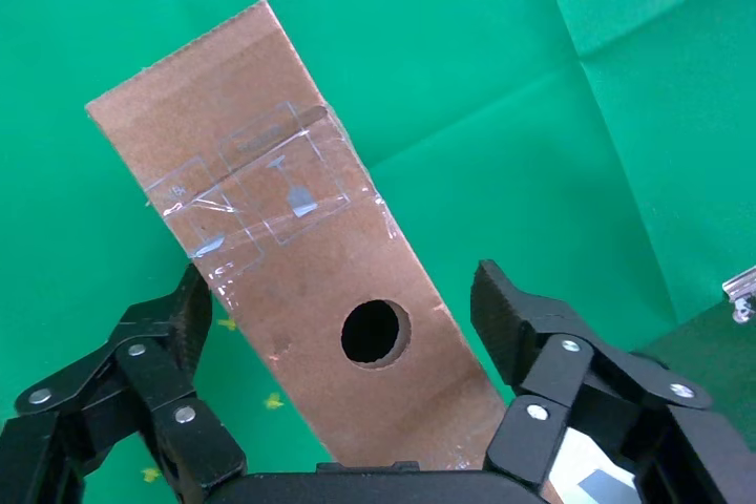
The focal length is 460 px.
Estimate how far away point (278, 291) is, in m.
0.12
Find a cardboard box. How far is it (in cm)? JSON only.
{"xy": [219, 123], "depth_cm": 10.9}
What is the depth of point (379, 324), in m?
0.13
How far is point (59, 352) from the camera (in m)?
0.35
